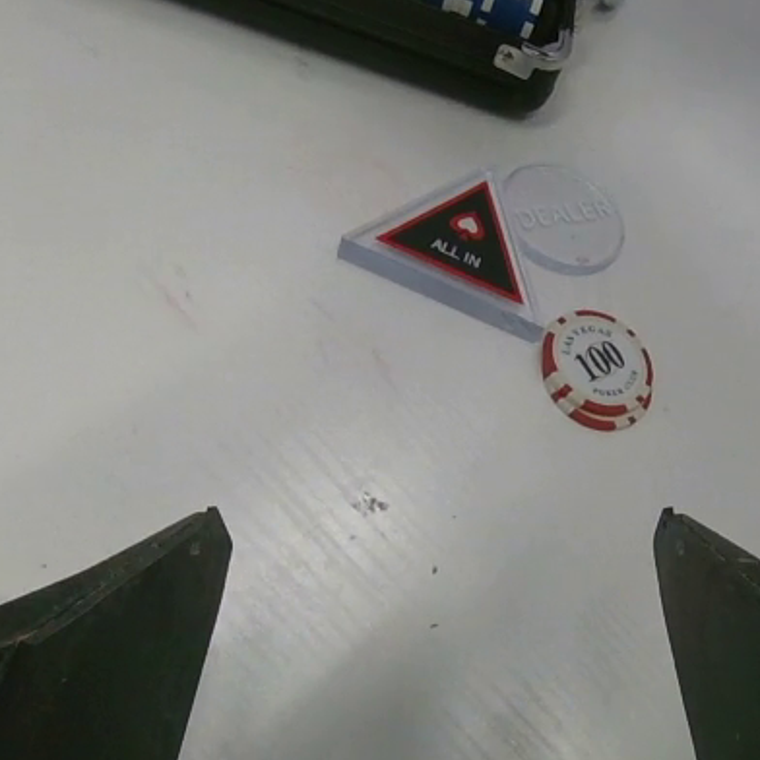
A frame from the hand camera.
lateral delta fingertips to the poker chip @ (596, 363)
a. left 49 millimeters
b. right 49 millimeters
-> b
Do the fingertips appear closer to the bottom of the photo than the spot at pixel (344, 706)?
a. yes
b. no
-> b
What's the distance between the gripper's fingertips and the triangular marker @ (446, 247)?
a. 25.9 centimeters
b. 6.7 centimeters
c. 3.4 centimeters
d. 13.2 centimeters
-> d
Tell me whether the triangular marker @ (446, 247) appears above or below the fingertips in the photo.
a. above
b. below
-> a
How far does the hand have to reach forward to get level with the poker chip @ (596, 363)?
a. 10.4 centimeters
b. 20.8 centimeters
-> a
